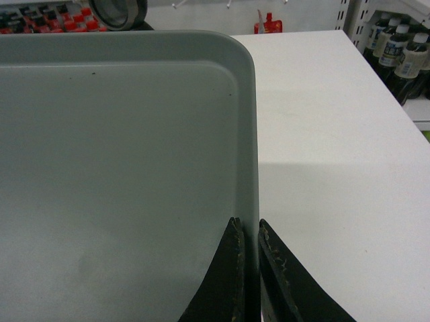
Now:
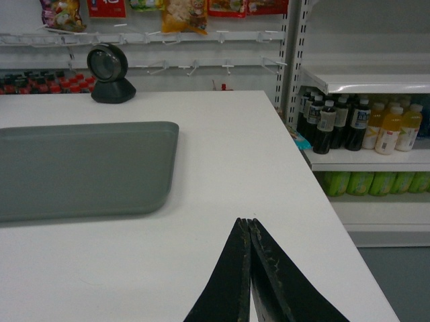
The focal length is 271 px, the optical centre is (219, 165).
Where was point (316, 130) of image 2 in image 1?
[392, 75]
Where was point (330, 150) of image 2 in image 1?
[408, 101]
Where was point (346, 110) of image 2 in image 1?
out of view
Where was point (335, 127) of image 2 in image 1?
[421, 71]
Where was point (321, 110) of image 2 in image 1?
[405, 48]
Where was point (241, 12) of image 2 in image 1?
out of view
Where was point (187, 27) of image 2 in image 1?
out of view
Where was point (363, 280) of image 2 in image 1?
out of view
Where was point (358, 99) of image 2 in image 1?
out of view
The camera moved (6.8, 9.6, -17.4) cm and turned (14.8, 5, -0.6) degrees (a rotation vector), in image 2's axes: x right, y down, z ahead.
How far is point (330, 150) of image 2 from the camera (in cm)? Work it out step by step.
Match in image 1: (408, 101)
Lens distortion: small
With the camera's turn undone = (408, 101) rotated by (-14.8, -5, 0.6) degrees = (371, 175)
Parallax in x = 371 - 330 = 41 px
Pixels from centre = 371 - 219 = 152 px
Depth = (focal length · move right - pixels from centre · move ahead) / parallax = (271 · 6.8 - 152 · (-17.4)) / 41 = (1842.8 - (-2644.8)) / 41 = 4487.6 / 41 = 109.5 cm
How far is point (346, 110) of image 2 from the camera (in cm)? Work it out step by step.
Match in image 1: out of view, so can't triangulate
Estimated depth ≈ 104.2 cm
